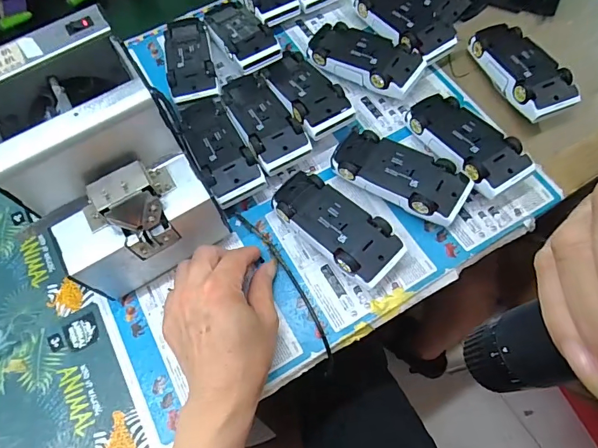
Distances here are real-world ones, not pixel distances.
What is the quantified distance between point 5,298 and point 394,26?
48.6 cm

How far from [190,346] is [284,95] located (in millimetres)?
260

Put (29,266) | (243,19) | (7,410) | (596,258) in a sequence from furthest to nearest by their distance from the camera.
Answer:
1. (243,19)
2. (29,266)
3. (7,410)
4. (596,258)

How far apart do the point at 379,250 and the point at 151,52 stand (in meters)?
0.379

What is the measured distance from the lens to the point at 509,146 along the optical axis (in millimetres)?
378

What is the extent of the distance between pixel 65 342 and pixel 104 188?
0.158m

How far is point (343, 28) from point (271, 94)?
0.399ft

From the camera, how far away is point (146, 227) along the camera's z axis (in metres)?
0.326

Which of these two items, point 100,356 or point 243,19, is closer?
point 100,356

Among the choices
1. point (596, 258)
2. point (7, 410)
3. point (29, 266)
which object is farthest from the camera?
point (29, 266)

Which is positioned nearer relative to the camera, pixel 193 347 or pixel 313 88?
pixel 193 347

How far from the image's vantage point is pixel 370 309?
0.365m

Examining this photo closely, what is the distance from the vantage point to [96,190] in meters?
0.311

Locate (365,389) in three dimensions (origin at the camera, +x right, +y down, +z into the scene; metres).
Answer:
(0.083, 0.206, 0.511)

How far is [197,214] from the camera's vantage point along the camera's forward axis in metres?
0.387

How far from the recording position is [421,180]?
1.222ft

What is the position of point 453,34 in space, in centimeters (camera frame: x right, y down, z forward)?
(16.8, -20.6, 44.7)

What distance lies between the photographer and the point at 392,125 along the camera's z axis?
17.39 inches

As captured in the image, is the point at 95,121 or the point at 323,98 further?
the point at 323,98

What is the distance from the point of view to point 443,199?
1.195 feet

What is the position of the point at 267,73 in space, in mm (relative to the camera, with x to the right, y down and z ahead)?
(-34, -164, 449)

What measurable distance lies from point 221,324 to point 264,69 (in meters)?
0.289

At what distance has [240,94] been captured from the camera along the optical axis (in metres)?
0.439
